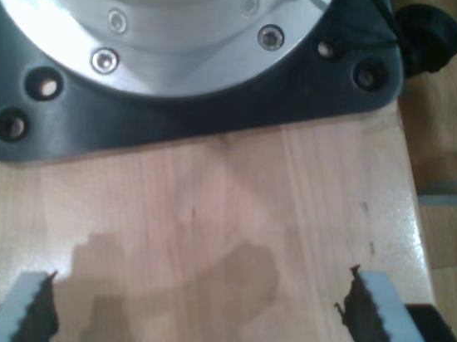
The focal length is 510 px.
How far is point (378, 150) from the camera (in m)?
0.180
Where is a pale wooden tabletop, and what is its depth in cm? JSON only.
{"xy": [222, 209], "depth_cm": 17.6}
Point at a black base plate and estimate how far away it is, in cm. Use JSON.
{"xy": [189, 114], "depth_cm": 15.9}
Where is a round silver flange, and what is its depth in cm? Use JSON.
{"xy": [173, 18], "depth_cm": 10.7}
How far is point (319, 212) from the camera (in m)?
0.177
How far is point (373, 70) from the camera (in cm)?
18.0
